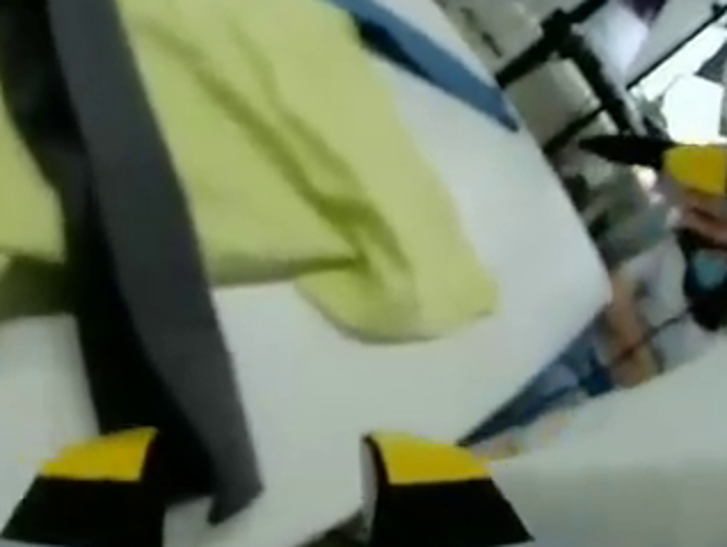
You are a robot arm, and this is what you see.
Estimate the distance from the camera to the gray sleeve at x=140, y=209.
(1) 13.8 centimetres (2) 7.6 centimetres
1
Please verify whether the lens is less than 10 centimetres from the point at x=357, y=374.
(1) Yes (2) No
2
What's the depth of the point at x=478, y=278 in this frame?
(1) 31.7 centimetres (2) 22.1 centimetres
1
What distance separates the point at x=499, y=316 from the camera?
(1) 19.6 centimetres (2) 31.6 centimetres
2
